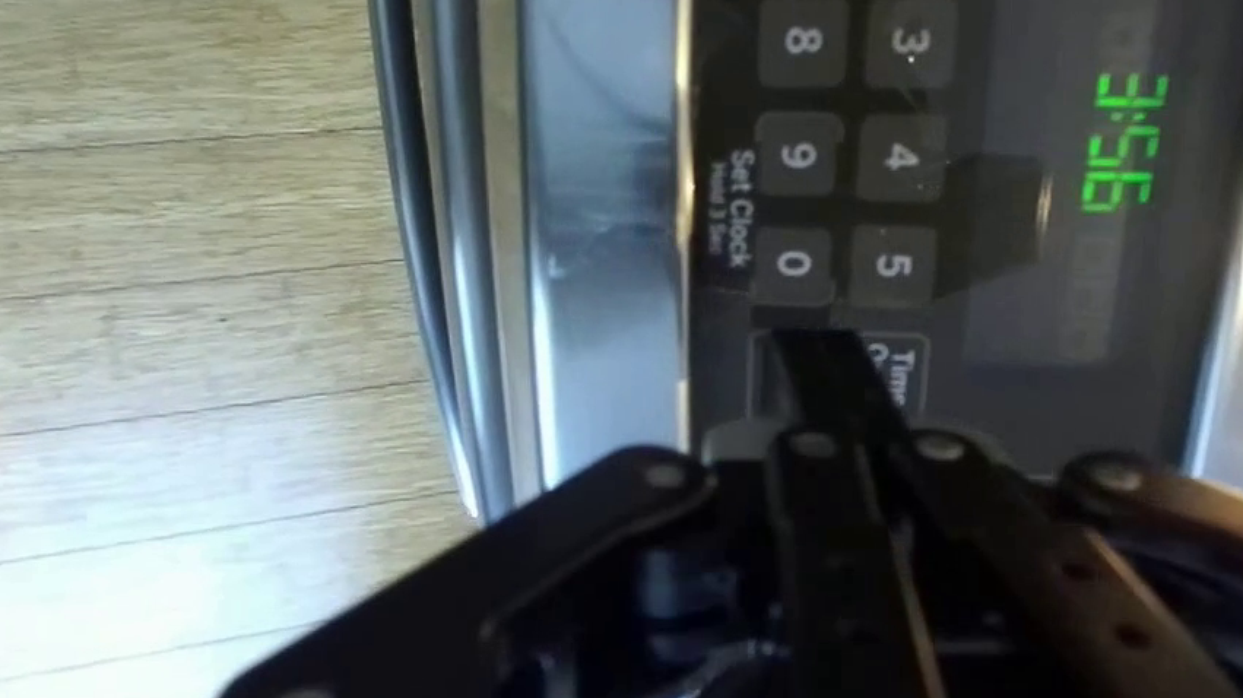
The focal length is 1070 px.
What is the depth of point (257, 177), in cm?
102.9
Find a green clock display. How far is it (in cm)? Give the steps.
Pixel: (1123, 143)
Opposite edges: (1116, 210), (1133, 73)
Apparent size = sqrt((1133 - 1116)**2 + (210 - 73)**2) = 138 px
Real size ~ 2.3 cm
Distance from the camera = focal length * real size / apparent size = 1070 * 2.3 / 138 = 17.8 cm
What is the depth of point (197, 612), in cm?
115.6
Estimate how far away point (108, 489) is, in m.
1.08
